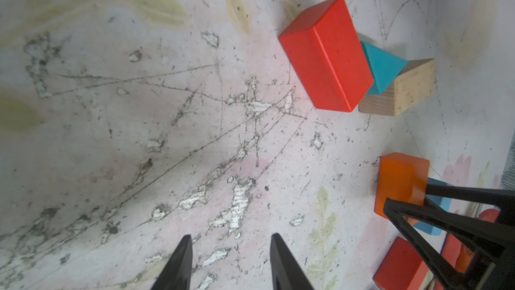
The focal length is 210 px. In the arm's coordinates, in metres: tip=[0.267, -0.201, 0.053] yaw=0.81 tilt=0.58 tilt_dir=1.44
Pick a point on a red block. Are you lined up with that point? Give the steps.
Red block: pixel (319, 42)
Where the gripper would land: (202, 207)
Error right in the picture: about 0.058 m
Error up in the picture: about 0.091 m
Picture right, in the arm's axes = (cos(yaw), sin(yaw)) = (cos(0.81), sin(0.81)) = (0.689, 0.724)
Picture up, in the arm's axes = (-sin(yaw), cos(yaw)) = (-0.724, 0.689)
Move = error right * picture right + error up * picture up = 0.058 * (0.689, 0.724) + 0.091 * (-0.724, 0.689) = (-0.026, 0.105) m
Goal = tip + move = (0.267, -0.201) + (-0.026, 0.105) = (0.241, -0.096) m
Length of the move = sqrt((-0.026)^2 + 0.105^2) = 0.108 m
Lined up (within 0.02 m)? 0.108 >= 0.02, so no
